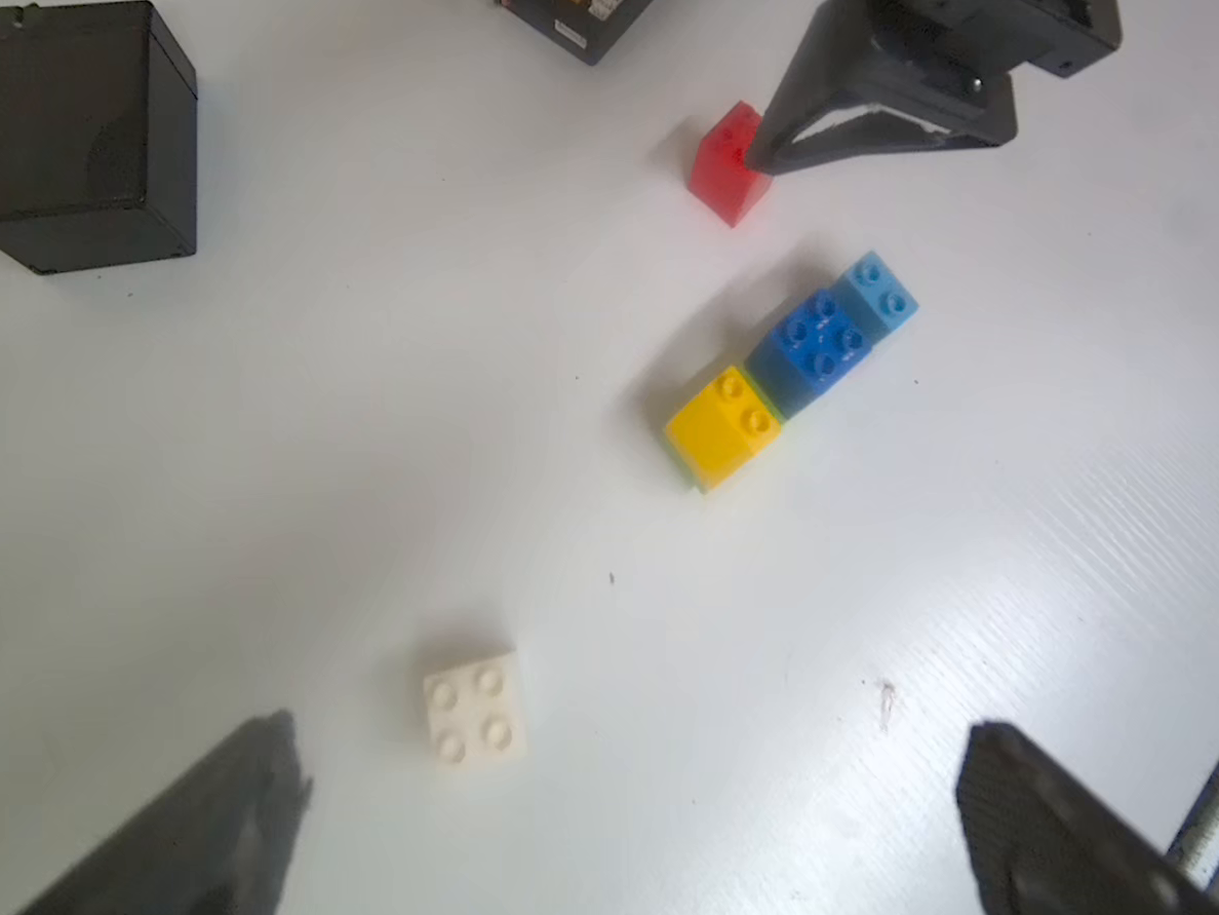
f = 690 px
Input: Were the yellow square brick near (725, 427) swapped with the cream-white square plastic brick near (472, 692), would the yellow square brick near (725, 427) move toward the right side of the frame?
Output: No
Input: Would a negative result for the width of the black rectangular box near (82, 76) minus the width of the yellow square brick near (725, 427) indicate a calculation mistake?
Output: Yes
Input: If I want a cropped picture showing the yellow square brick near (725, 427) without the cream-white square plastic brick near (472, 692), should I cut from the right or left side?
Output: Left
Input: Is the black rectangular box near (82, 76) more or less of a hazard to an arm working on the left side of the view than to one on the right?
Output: More
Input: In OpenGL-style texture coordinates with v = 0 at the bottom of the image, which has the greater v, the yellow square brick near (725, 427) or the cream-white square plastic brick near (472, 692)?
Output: The yellow square brick
